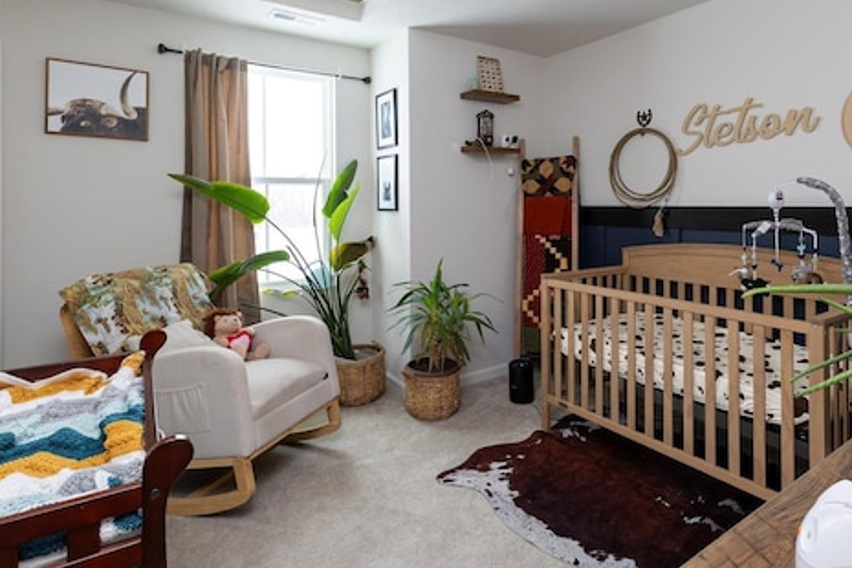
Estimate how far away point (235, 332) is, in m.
2.605
